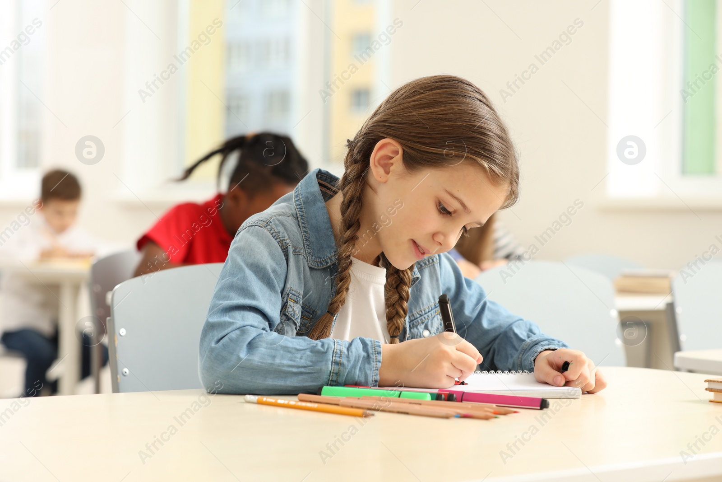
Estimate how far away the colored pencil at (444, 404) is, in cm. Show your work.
Opposite edges: (361, 396), (514, 413)
Real size across the view ≈ 16.9 cm
Apparent size = √((514 − 361)² + (413 − 396)²) = 154 px
Focal length ≈ 1420 px
Distance from the camera = focal length × real size / apparent size = 1420 × 16.9 / 154 = 155.8 cm
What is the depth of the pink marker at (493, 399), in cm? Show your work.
Opposite edges: (440, 392), (548, 401)
Real size across the view ≈ 12.2 cm
Apparent size = √((548 − 440)² + (401 − 392)²) = 108 px
Distance from the camera = focal length × real size / apparent size = 1420 × 12.2 / 108 = 160.4 cm
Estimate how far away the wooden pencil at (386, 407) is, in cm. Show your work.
Opposite edges: (298, 396), (455, 415)
Real size across the view ≈ 17.4 cm
Apparent size = √((455 − 298)² + (415 − 396)²) = 158 px
Distance from the camera = focal length × real size / apparent size = 1420 × 17.4 / 158 = 156.4 cm
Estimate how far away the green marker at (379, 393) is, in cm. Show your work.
Opposite edges: (321, 390), (437, 395)
Real size across the view ≈ 13.3 cm
Apparent size = √((437 − 321)² + (395 − 390)²) = 116 px
Distance from the camera = focal length × real size / apparent size = 1420 × 13.3 / 116 = 162.8 cm
